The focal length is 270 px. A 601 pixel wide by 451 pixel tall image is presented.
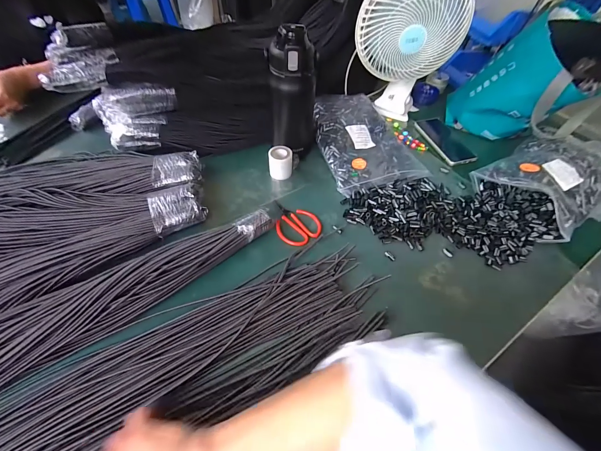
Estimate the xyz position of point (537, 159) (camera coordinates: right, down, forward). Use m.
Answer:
(0.489, -0.136, 0.554)

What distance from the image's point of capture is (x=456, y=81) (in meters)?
0.796

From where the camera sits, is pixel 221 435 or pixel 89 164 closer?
pixel 221 435

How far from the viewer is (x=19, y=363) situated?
0.326 meters

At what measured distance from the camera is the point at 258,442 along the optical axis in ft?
0.746

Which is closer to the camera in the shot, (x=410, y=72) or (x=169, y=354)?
(x=169, y=354)

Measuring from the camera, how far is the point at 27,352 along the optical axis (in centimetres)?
33.1

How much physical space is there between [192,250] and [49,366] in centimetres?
21.4

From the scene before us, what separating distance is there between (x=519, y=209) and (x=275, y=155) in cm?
49.2

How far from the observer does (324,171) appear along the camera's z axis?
58.1 centimetres

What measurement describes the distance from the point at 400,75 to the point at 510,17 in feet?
1.126

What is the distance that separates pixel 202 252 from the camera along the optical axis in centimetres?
40.2

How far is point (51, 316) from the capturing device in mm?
345

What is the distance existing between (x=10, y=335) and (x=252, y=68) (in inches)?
23.14

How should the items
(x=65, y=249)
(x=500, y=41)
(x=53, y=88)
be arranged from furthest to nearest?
(x=500, y=41) → (x=53, y=88) → (x=65, y=249)

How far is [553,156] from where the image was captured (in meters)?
0.554

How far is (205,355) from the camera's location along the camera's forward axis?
0.343 metres

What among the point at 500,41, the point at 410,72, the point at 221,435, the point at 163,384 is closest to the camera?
the point at 221,435

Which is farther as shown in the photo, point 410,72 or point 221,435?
point 410,72

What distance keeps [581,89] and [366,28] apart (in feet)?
1.411

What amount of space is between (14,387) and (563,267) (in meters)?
0.829

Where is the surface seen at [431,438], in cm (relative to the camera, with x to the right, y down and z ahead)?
(8.8, 14.4, 18.2)

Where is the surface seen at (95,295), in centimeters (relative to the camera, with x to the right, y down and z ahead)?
(-27.7, 9.5, 36.3)
